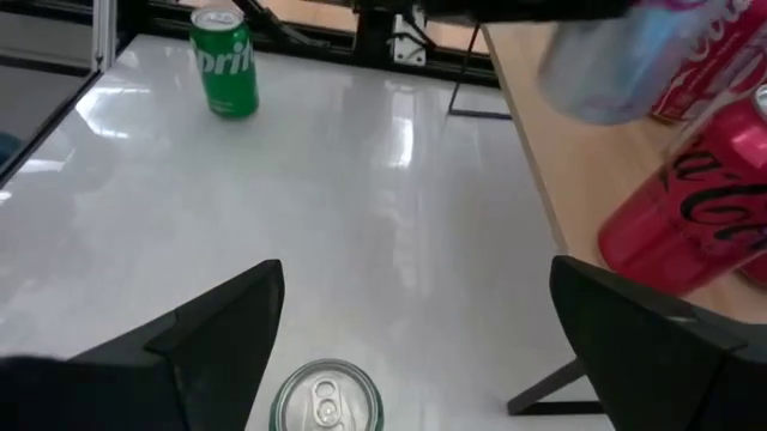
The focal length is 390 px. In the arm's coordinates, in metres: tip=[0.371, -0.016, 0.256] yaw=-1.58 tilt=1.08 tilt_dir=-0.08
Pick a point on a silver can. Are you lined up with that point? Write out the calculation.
Silver can: at (328, 396)
Spot straight below the gripper: (368, 412)
Offset right in the image ≈ -0.022 m
Offset up in the image ≈ 0.007 m
Image right, in the arm's axes = (cos(yaw), sin(yaw)) = (cos(-1.58), sin(-1.58)) = (-0.009, -1.000)
Image up, in the arm's axes = (-sin(yaw), cos(yaw)) = (1.000, -0.009)
Move = offset right · image right + offset up · image up = -0.022 · (-0.009, -1.000) + 0.007 · (1.000, -0.009) = (0.007, 0.022) m
Target = tip + move = (0.371, -0.016) + (0.007, 0.022) = (0.378, 0.006) m
Distance to move = √(0.007² + 0.022²) = 0.023 m
Lined up (within 0.02 m)? 0.023 ≥ 0.02, so no
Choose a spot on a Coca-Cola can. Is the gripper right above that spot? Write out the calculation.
Coca-Cola can: at (723, 65)
Spot straight below the gripper: (368, 412)
Offset right in the image ≈ 0.284 m
Offset up in the image ≈ 0.253 m
Image right, in the arm's axes = (cos(yaw), sin(yaw)) = (cos(-1.58), sin(-1.58)) = (-0.009, -1.000)
Image up, in the arm's axes = (-sin(yaw), cos(yaw)) = (1.000, -0.009)
Move = offset right · image right + offset up · image up = 0.284 · (-0.009, -1.000) + 0.253 · (1.000, -0.009) = (0.250, -0.286) m
Target = tip + move = (0.371, -0.016) + (0.250, -0.286) = (0.621, -0.302) m
Distance to move = √(0.250² + (-0.286)²) = 0.380 m
Lined up (within 0.02 m)? 0.380 ≥ 0.02, so no
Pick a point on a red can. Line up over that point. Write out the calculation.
Red can: at (683, 232)
Spot straight below the gripper: (368, 412)
Offset right in the image ≈ 0.158 m
Offset up in the image ≈ 0.070 m
Image right, in the arm's axes = (cos(yaw), sin(yaw)) = (cos(-1.58), sin(-1.58)) = (-0.009, -1.000)
Image up, in the arm's axes = (-sin(yaw), cos(yaw)) = (1.000, -0.009)
Move = offset right · image right + offset up · image up = 0.158 · (-0.009, -1.000) + 0.070 · (1.000, -0.009) = (0.069, -0.159) m
Target = tip + move = (0.371, -0.016) + (0.069, -0.159) = (0.440, -0.175) m
Distance to move = √(0.069² + (-0.159)²) = 0.173 m
Lined up to begin with (within 0.02 m)? 0.173 ≥ 0.02, so no
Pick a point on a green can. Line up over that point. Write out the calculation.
Green can: at (219, 36)
Spot straight below the gripper: (368, 412)
Offset right in the image ≈ -0.176 m
Offset up in the image ≈ 0.369 m
Image right, in the arm's axes = (cos(yaw), sin(yaw)) = (cos(-1.58), sin(-1.58)) = (-0.009, -1.000)
Image up, in the arm's axes = (-sin(yaw), cos(yaw)) = (1.000, -0.009)
Move = offset right · image right + offset up · image up = -0.176 · (-0.009, -1.000) + 0.369 · (1.000, -0.009) = (0.371, 0.173) m
Target = tip + move = (0.371, -0.016) + (0.371, 0.173) = (0.742, 0.157) m
Distance to move = √(0.371² + 0.173²) = 0.409 m
Lined up to begin with (within 0.02 m)? 0.409 ≥ 0.02, so no
